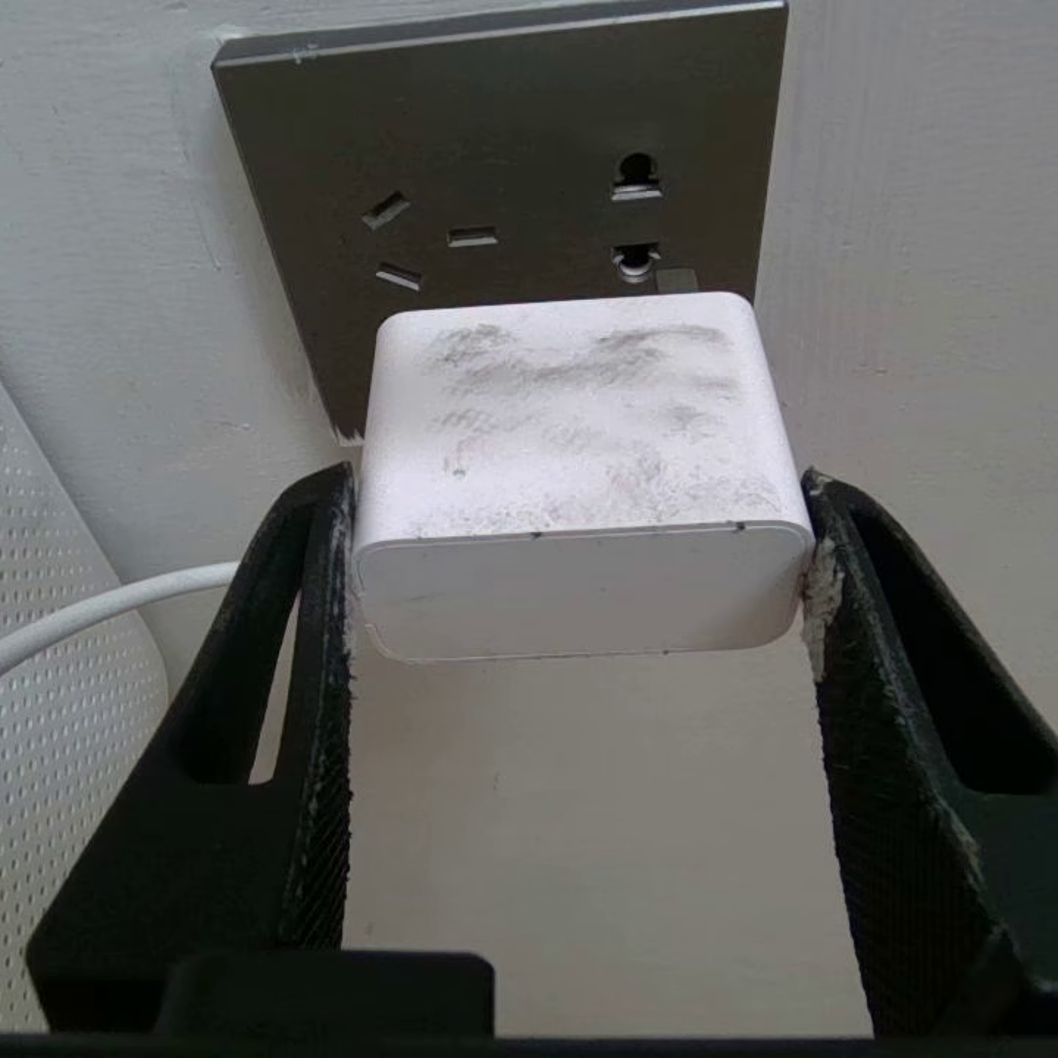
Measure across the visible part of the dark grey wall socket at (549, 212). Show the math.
Physical size ≈ 7.8 cm
Edge pixels: (266, 240), (768, 191)
Size in the image = √((768 - 266)² + (240 - 191)²) = 504 px
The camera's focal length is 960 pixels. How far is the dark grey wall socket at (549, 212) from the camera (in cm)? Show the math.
Distance from the camera = focal length × physical size / size in the image = 960 × 7.8 / 504 = 14.9 cm
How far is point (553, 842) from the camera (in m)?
0.367
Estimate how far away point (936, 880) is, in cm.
8.4
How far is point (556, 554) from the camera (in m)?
0.120
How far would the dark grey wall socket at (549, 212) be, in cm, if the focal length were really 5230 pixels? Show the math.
Distance from the camera = focal length × physical size / size in the image = 5230 × 7.8 / 504 = 80.9 cm
